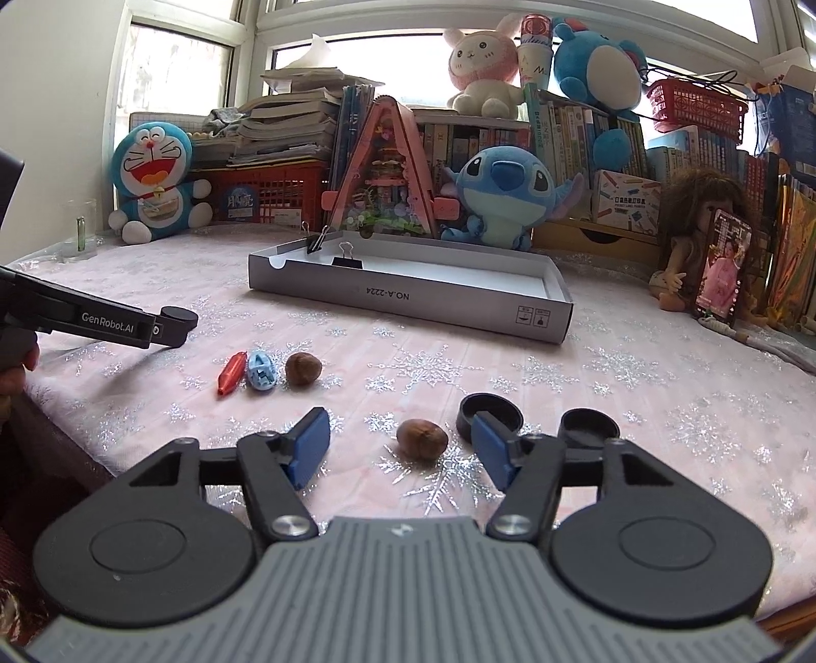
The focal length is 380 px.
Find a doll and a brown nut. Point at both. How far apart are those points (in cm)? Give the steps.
Doll: pixel (695, 194), depth ≈ 41.6 cm
Brown nut: pixel (421, 438), depth ≈ 16.4 cm
Offset across the image ≈ 48.9 cm
Depth offset = 41.6 − 16.4 = 25.2 cm
Distance = √(offset across the image² + depth offset²) = √(48.9² + 25.2²) = 55.0 cm
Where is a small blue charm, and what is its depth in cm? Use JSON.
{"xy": [261, 374], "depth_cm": 20.2}
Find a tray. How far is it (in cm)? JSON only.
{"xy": [531, 279], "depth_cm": 48.3}
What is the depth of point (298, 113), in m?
0.609
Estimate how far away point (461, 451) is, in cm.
17.2
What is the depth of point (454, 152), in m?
0.649
